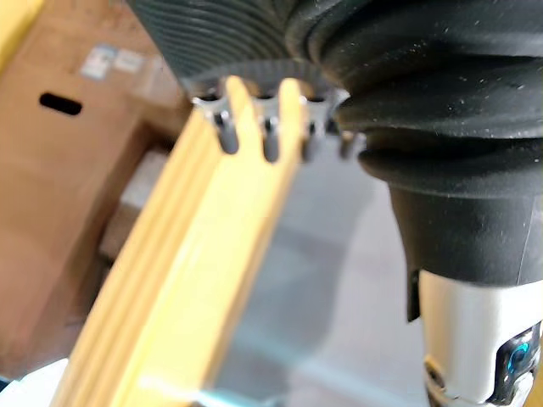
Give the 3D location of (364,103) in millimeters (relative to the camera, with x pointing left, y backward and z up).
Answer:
(-21, -67, 28)

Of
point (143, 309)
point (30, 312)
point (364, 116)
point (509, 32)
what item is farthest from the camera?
point (30, 312)

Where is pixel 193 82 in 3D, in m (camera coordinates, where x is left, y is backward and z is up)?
(0.035, -0.103, 0.052)

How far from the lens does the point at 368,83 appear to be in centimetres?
6.6

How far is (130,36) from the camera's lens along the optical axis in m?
0.451

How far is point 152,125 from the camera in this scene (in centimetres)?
44.0

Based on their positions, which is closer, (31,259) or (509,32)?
(509,32)

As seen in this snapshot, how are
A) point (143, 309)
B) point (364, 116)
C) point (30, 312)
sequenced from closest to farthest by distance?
point (364, 116) → point (143, 309) → point (30, 312)

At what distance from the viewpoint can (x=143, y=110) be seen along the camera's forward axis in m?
0.418

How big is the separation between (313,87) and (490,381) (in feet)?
0.558

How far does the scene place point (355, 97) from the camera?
7.2cm

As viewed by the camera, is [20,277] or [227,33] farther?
[20,277]

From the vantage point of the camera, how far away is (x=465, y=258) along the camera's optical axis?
87 mm

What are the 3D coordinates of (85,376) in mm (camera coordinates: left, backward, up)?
(166, -218, -139)

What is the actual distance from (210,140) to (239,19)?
0.635 feet

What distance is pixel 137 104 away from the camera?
41.9 centimetres

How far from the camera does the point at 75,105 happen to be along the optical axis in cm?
43.0

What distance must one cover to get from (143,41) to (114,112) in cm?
14.0

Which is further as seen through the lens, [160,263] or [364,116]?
[160,263]

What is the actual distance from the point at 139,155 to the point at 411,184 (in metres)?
0.482

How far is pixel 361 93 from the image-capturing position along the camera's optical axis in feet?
0.229

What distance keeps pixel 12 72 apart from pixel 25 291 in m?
0.378

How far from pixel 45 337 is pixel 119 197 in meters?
0.234
